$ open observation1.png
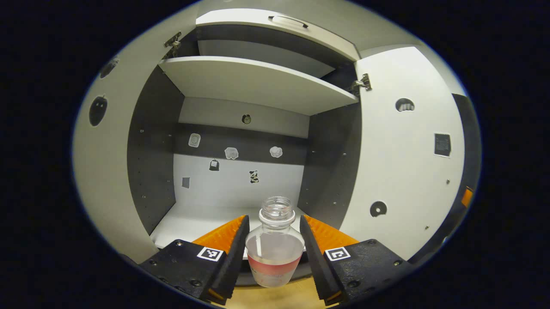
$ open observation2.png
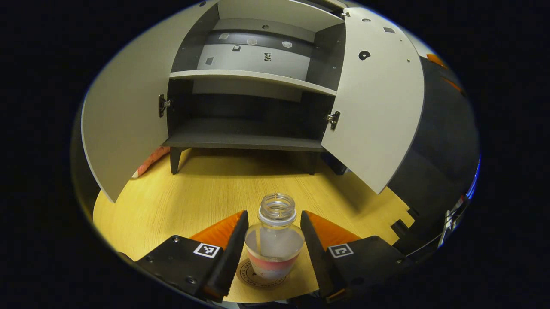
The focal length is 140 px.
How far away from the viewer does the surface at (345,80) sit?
Approximately 278 mm
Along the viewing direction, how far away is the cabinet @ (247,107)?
Approximately 490 mm
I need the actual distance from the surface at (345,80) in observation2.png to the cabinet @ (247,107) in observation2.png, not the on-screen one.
Approximately 363 mm
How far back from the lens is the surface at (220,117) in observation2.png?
Approximately 465 mm
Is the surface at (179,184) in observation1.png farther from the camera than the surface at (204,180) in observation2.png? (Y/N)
Y
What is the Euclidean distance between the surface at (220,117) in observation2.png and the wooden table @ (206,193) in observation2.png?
Approximately 319 mm
